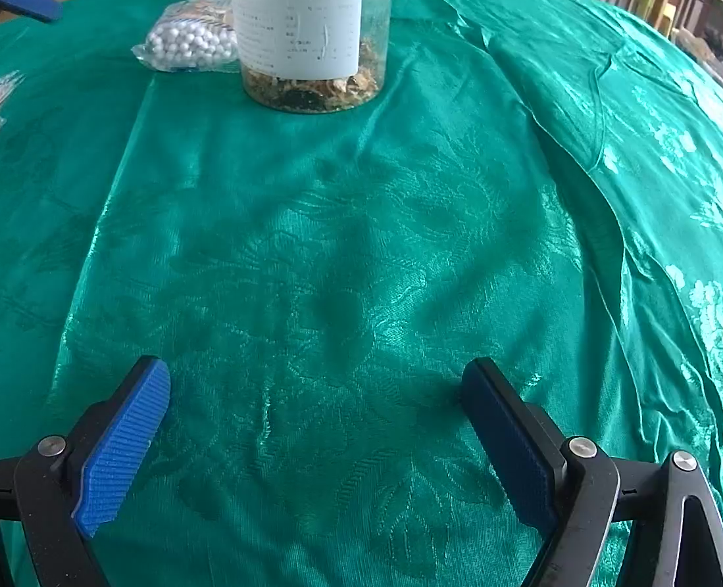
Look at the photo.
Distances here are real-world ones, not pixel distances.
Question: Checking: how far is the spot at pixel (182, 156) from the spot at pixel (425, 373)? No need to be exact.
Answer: About 143 millimeters.

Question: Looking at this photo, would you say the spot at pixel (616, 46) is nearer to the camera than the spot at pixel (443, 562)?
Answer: No.

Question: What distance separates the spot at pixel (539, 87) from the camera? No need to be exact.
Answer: About 237 millimeters.

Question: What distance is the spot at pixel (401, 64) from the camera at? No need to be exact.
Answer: About 235 millimeters.

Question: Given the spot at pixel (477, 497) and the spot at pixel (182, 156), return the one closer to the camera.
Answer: The spot at pixel (477, 497).

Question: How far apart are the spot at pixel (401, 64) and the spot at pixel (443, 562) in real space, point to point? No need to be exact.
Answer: About 264 millimeters.

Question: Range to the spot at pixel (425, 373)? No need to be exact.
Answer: About 130 millimeters.

